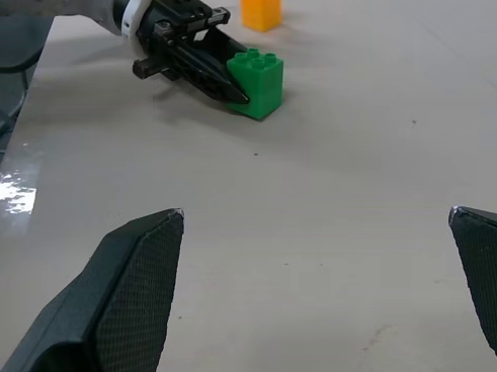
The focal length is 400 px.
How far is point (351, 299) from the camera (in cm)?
19.8
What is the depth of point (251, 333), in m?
0.187
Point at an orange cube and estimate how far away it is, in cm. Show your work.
Pixel: (261, 4)
Endpoints: (239, 5), (281, 5)
Span in the image = 281 - 239 = 42 px
True span ≈ 4.3 cm
Distance from the camera = focal length × true span / span in the image = 400 × 4.3 / 42 = 41.0 cm
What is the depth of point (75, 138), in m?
0.296
